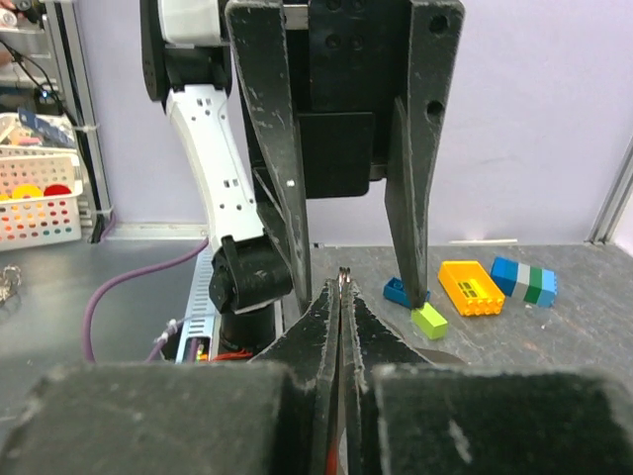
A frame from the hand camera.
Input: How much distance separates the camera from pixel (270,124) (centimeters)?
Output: Maybe 17.2 cm.
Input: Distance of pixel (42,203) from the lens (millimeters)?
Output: 667 mm, roughly.
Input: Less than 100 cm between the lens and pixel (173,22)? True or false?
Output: True
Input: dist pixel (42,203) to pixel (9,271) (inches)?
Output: Straight line: 4.2 in.
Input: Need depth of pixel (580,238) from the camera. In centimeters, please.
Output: 91.9 cm from the camera.
